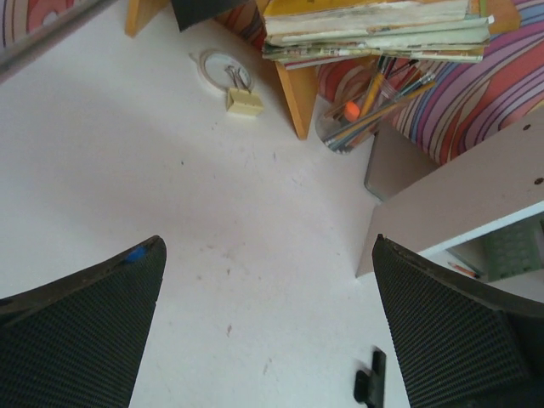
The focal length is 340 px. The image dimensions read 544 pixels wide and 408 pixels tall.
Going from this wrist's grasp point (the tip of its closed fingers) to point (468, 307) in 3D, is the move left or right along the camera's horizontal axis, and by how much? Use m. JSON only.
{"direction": "right", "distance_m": 0.049}

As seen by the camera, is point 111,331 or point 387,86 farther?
point 387,86

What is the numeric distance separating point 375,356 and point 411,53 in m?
0.360

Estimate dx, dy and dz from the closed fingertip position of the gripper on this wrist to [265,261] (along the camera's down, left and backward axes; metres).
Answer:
(0.053, 0.006, -0.260)

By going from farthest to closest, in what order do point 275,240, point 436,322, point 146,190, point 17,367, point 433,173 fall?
point 433,173
point 275,240
point 146,190
point 436,322
point 17,367

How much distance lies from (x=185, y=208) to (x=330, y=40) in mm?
248

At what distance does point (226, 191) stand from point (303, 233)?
4.71 inches

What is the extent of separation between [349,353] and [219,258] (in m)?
0.200

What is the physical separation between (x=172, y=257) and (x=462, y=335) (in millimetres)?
313

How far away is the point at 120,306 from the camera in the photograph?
4.12 inches

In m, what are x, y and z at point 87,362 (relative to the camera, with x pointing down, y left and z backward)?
(0.041, 0.048, -0.086)

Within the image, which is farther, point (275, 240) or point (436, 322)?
point (275, 240)

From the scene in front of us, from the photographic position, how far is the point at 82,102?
0.382 meters

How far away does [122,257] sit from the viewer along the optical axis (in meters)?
0.116

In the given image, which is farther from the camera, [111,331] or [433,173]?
[433,173]

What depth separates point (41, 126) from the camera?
0.346 metres

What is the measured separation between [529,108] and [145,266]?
76.1 cm

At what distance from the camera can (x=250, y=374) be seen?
340mm

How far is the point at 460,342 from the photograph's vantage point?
0.083 meters

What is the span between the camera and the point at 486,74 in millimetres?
595

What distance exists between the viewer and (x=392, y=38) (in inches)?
13.60

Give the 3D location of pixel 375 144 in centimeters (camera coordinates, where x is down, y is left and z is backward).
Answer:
(-11.2, -19.7, -63.6)

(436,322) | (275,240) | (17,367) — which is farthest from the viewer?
(275,240)

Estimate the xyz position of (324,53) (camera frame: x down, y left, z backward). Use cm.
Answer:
(-16.5, -5.7, -36.6)

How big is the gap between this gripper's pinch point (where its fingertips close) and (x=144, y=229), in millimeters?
243

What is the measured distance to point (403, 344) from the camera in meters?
0.117

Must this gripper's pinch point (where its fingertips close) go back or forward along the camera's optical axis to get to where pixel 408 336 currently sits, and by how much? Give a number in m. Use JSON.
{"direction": "back", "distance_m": 0.037}
